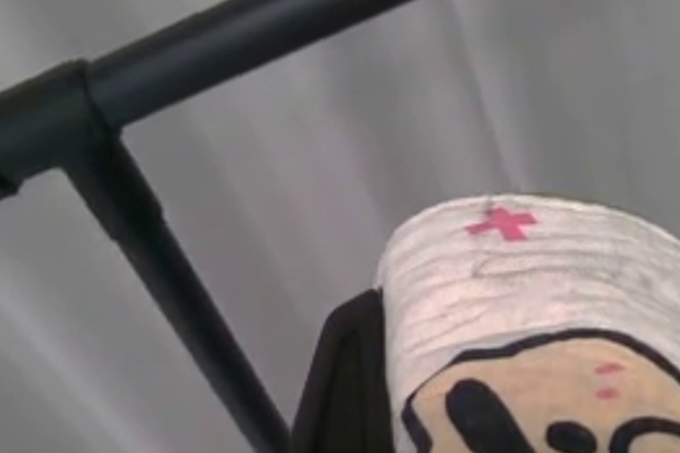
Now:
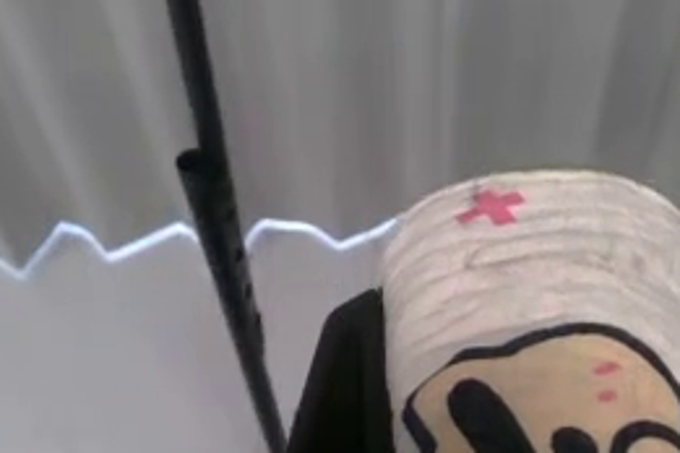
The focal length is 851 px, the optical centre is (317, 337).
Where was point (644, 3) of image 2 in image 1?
out of view
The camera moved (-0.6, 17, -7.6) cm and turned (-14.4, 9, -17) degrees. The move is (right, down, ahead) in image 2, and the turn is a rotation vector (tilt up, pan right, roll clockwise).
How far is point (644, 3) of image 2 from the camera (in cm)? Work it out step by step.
In image 1: out of view, so can't triangulate
Depth ≈ 117.7 cm
